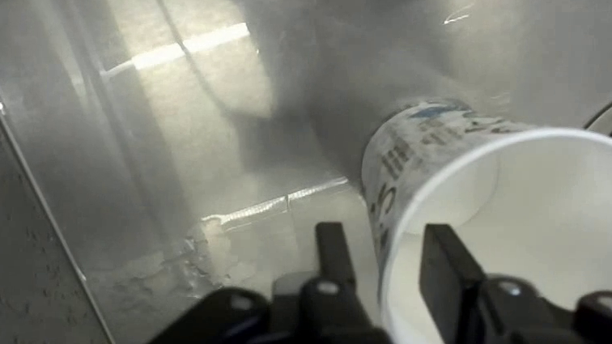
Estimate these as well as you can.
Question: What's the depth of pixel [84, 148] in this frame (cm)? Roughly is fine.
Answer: Looks like 26 centimeters.

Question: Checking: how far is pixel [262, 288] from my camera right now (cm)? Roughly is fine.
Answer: Looks like 28 centimeters.

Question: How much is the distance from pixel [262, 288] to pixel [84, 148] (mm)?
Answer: Roughly 105 millimeters in a straight line.

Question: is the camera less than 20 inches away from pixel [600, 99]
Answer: yep

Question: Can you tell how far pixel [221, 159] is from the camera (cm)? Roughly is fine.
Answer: Estimated at 26 centimeters.

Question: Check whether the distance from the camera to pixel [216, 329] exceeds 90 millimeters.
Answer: yep

